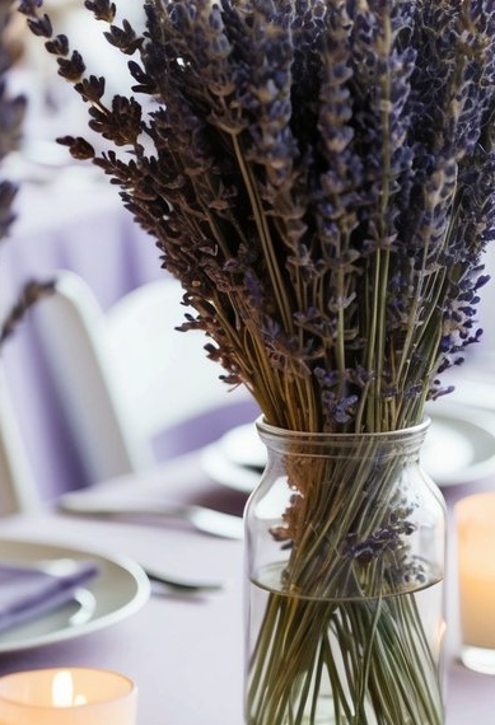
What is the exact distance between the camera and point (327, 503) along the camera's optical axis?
37.6 inches

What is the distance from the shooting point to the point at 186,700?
110 cm

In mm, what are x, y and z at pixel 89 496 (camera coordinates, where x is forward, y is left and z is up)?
(1507, 130, -110)

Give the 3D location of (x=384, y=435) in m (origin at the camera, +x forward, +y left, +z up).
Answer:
(0.94, -0.07, -0.04)

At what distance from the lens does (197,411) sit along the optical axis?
6.81ft

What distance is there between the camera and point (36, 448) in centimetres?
224

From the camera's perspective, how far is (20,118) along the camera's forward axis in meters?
0.66

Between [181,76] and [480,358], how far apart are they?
123 centimetres

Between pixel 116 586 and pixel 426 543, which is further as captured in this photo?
pixel 116 586

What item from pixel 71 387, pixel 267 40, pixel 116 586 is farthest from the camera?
pixel 71 387

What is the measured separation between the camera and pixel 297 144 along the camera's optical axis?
2.88 ft

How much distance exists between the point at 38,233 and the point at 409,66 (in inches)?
74.3

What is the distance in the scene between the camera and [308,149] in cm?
90

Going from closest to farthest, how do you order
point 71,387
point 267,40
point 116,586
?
point 267,40 < point 116,586 < point 71,387

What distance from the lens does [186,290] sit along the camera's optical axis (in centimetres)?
97

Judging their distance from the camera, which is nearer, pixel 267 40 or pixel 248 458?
pixel 267 40

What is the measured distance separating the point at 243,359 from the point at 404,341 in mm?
92

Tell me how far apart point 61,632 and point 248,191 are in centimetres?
38

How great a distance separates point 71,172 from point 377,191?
242cm

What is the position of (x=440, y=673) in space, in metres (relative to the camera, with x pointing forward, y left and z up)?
(0.99, -0.11, -0.17)

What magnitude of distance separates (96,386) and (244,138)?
105cm

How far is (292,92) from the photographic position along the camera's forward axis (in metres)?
0.91

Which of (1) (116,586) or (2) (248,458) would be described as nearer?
(1) (116,586)
